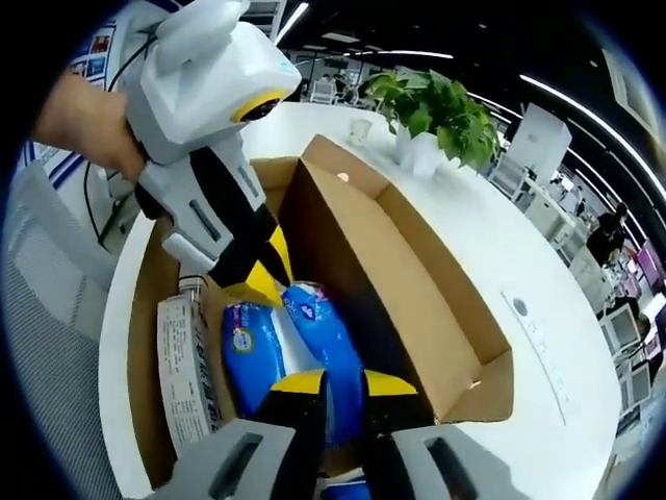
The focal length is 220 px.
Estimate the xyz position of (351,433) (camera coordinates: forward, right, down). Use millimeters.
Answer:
(101, 5, 95)

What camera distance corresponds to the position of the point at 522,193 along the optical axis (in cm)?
216.9

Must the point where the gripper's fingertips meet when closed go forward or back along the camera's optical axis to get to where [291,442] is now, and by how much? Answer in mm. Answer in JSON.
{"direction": "back", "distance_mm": 79}

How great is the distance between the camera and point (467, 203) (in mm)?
515

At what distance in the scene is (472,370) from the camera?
6.34 inches

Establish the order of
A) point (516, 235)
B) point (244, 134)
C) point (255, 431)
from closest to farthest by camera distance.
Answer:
point (255, 431), point (516, 235), point (244, 134)

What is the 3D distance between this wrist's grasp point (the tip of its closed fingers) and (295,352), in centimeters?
4.3

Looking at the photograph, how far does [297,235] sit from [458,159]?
104.4 centimetres

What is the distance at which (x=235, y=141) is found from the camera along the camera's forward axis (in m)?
0.12

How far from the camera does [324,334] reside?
0.470ft

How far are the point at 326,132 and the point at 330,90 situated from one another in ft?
14.07

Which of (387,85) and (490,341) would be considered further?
(387,85)

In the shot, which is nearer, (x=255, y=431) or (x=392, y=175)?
(x=255, y=431)

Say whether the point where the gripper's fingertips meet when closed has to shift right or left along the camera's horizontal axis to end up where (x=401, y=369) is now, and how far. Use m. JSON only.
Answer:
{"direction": "right", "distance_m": 0.022}

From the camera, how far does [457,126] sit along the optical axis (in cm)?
38.4

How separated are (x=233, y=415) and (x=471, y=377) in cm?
19.7

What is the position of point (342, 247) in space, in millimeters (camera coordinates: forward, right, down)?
(165, 0, -15)

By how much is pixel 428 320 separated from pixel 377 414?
0.11 meters

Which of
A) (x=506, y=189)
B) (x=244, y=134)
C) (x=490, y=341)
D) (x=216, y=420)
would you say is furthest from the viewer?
(x=506, y=189)

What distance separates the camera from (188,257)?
3.66 inches

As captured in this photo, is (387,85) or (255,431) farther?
(387,85)

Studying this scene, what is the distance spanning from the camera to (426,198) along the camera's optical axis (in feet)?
1.48

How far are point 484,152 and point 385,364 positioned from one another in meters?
0.54

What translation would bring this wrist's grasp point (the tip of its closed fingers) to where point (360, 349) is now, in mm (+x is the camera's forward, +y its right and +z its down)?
(16, 1, 1)

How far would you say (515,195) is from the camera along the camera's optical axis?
7.056ft

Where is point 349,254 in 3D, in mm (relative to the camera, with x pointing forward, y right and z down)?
(157, 5, -9)

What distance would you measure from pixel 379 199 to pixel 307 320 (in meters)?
0.25
